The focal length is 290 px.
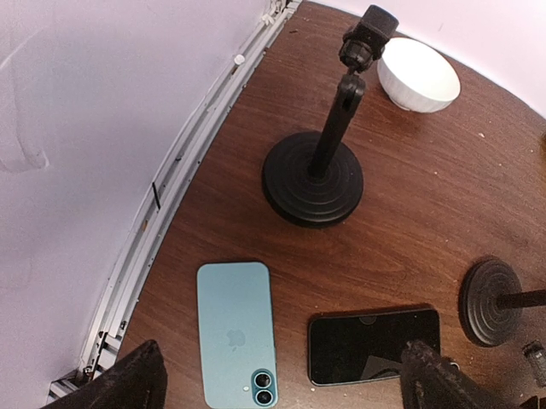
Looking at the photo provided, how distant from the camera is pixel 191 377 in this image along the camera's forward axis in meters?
0.241

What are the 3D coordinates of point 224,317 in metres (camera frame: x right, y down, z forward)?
(-0.054, 0.100, 0.258)

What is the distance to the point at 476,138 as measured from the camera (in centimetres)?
36.7

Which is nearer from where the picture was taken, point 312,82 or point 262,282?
point 262,282

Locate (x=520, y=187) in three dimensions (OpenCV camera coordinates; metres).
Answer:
(0.384, -0.040, 0.349)

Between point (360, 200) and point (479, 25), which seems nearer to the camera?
point (360, 200)

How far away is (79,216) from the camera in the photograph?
0.222 meters

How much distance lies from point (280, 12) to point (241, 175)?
378 millimetres

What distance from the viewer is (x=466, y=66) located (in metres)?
0.429

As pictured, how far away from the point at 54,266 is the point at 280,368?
0.234m

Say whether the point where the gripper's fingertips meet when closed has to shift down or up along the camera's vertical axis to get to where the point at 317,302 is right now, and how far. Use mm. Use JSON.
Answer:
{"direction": "down", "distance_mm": 37}

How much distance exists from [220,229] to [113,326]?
165mm

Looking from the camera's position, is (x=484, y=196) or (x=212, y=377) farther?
(x=484, y=196)

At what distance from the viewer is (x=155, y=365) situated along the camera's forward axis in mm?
86

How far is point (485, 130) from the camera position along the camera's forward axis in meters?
0.376

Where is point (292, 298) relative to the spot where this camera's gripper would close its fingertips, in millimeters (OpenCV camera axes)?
(10, 32, 182)

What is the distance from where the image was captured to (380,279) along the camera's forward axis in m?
0.288

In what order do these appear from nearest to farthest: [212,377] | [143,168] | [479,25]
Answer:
1. [212,377]
2. [143,168]
3. [479,25]

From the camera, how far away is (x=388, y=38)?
0.174 m

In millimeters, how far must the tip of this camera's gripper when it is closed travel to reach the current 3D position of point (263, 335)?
175

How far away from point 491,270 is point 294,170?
0.893 ft

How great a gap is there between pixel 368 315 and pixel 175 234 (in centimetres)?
21.6

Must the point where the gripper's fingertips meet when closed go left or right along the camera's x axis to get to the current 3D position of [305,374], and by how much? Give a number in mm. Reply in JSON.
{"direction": "right", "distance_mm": 23}

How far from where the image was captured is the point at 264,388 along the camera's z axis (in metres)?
0.237

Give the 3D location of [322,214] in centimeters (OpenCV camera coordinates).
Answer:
(4.2, 0.1, 28.9)

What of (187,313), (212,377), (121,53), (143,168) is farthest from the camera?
(143,168)

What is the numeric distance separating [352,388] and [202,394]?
0.494ft
